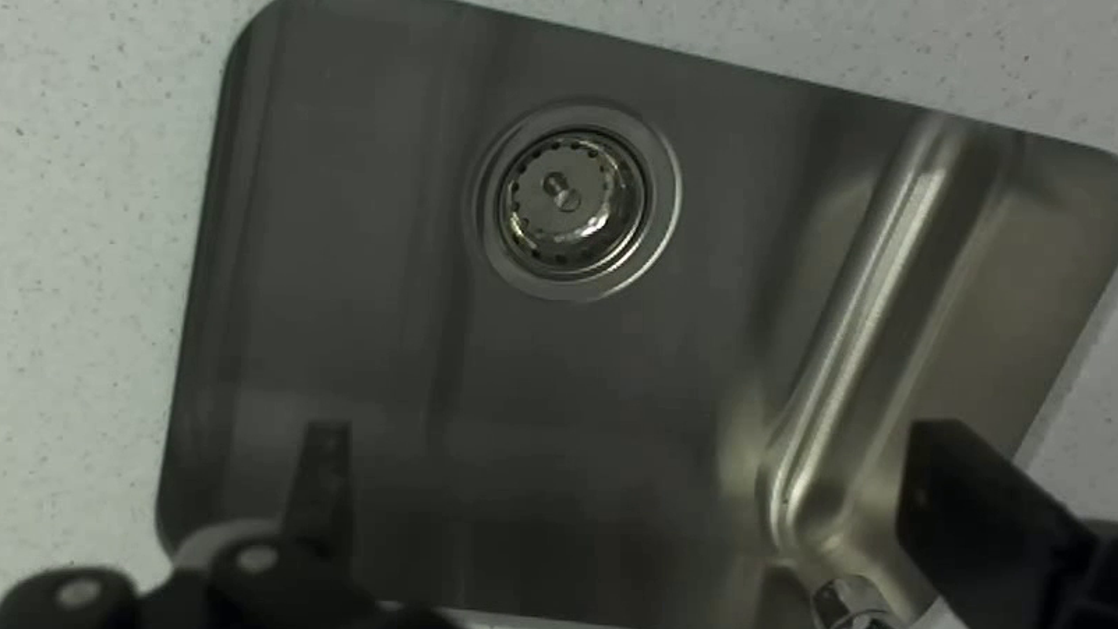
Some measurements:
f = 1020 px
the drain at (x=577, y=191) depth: 57 cm
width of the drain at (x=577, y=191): 11 cm
